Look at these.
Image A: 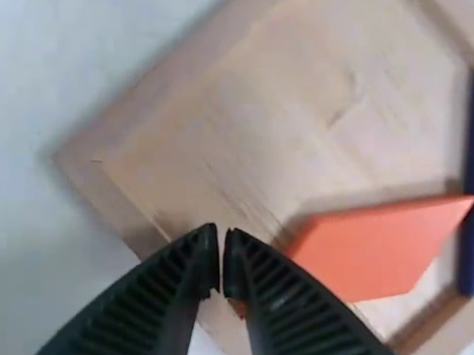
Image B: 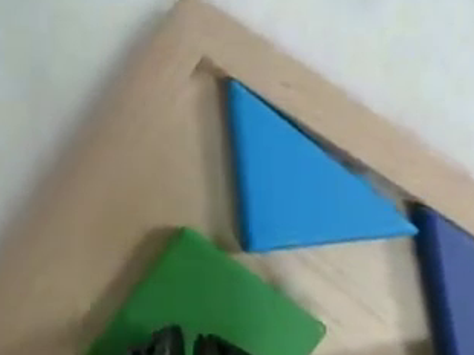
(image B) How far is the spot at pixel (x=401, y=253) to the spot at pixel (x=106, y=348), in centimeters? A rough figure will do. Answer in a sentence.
Measured point to point, the spot at pixel (x=401, y=253) and the spot at pixel (x=106, y=348) are 6 cm apart.
